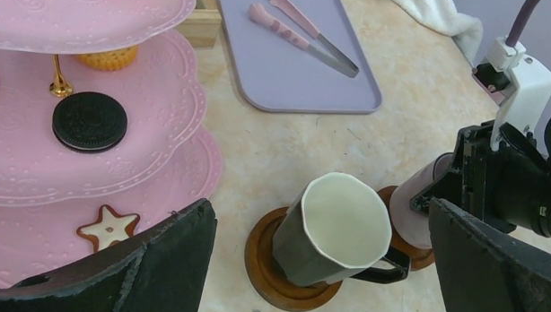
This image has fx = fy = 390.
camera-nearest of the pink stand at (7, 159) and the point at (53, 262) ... the pink stand at (7, 159)
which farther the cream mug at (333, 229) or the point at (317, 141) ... the point at (317, 141)
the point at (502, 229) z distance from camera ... 30.7 centimeters
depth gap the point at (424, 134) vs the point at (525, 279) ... 50.8 centimeters
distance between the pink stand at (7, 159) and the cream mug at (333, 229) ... 24.7 centimeters
